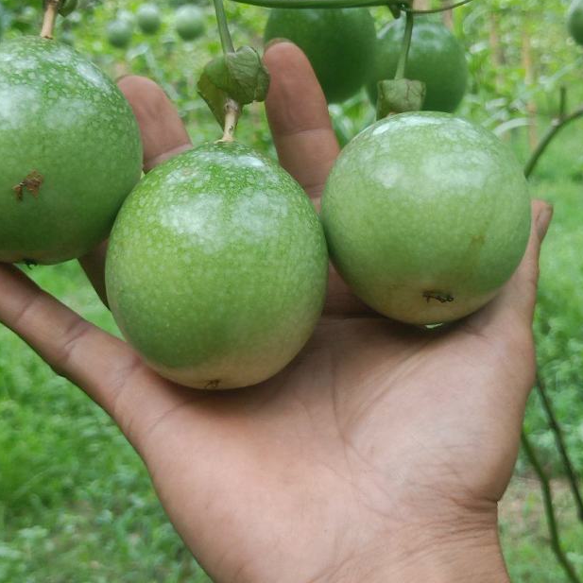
Input: Exceeds 1.6 inches in width: the green passion fruit located at (217, 268)?
Output: yep
Input: Please compute the straight-line distance between the passion fruit stem located at (219, 13) and the green passion fruit located at (217, 268). Use inches.
Output: 3
Input: The green passion fruit located at (217, 268) is how far from the camera in inches?
Output: 15
